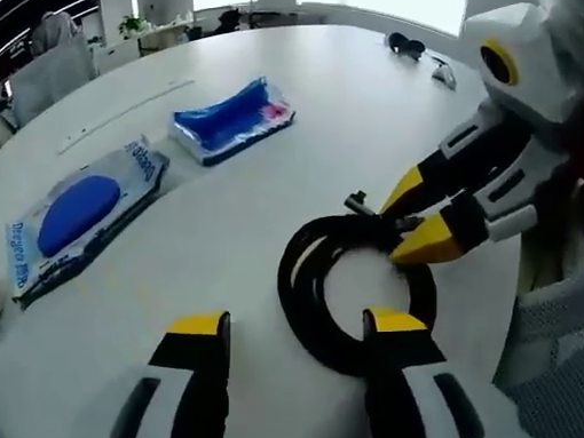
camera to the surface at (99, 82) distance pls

From where the picture was taken, the surface at (99, 82) is about 49.3 centimeters away.

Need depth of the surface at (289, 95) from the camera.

The camera is separated from the surface at (289, 95) by 33.1 centimeters.

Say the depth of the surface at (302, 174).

Seen from the camera, the surface at (302, 174) lies at a depth of 21.7 centimeters.

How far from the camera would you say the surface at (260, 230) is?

From the lens, the surface at (260, 230) is about 17.7 centimeters away.

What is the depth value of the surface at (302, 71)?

The range from the camera to the surface at (302, 71) is 41.6 centimeters.

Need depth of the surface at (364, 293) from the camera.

The distance between the lens and the surface at (364, 293) is 14.8 centimeters.

